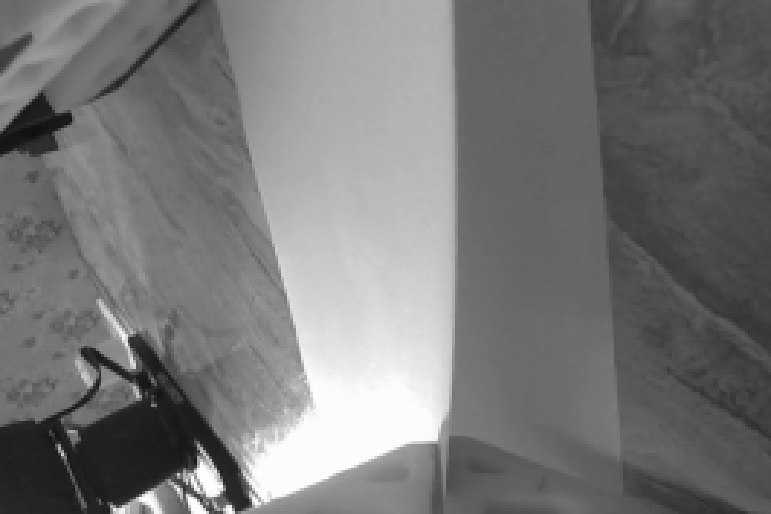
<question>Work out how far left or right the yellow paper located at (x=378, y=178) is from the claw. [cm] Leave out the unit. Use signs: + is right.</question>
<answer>-1.1</answer>
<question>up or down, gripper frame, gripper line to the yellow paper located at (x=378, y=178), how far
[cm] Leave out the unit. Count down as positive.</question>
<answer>-3.7</answer>
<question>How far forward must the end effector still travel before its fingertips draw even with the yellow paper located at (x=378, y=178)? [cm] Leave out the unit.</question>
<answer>3.1</answer>
